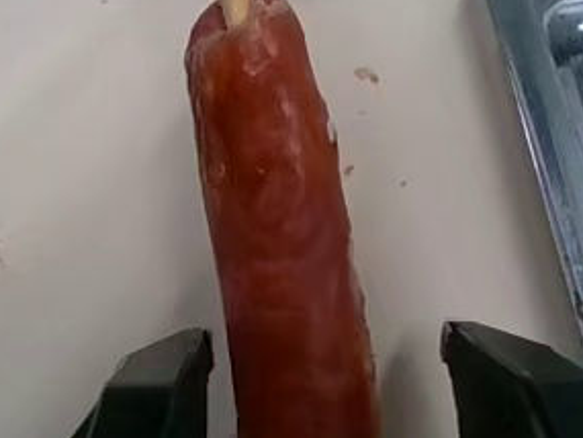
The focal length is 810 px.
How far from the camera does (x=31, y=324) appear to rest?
0.413 ft

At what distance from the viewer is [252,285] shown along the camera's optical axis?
0.308 ft

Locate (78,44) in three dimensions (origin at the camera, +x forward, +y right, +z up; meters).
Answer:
(0.148, -0.038, 0.031)

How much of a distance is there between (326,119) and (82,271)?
52mm

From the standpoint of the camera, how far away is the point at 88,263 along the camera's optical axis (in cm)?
13.1

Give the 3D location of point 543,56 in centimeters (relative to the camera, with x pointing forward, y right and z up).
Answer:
(13.7, 4.2, 2.7)

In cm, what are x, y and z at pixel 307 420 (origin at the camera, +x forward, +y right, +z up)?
(9.0, 0.2, -2.3)

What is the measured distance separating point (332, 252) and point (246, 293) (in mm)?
11

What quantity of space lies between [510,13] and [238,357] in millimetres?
82

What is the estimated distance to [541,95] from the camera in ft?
0.44

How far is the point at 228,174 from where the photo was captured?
0.314ft

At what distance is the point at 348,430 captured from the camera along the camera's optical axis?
91 millimetres

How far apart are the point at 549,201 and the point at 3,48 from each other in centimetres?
9.8

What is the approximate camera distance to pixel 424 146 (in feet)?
0.46

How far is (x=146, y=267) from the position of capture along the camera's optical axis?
0.427ft

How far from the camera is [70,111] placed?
142 mm

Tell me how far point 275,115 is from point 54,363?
5.6cm

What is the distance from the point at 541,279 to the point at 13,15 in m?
0.10
